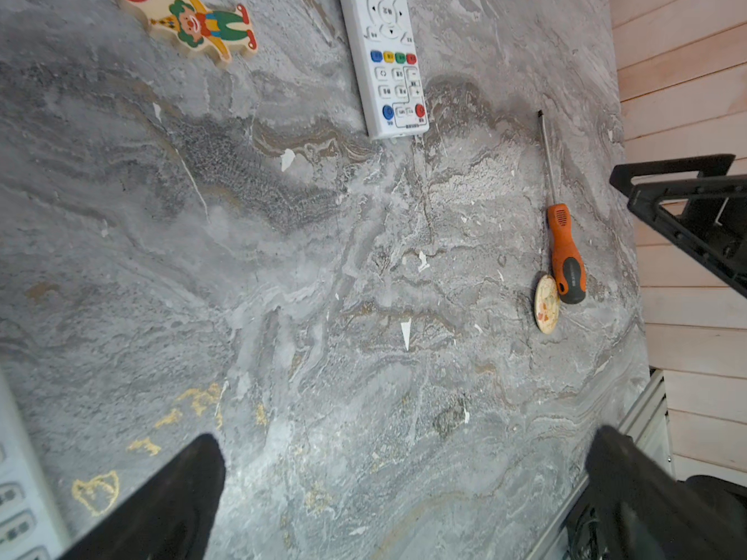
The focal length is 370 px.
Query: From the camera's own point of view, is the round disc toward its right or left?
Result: Right.
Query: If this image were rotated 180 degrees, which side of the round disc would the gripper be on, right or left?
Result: Right.
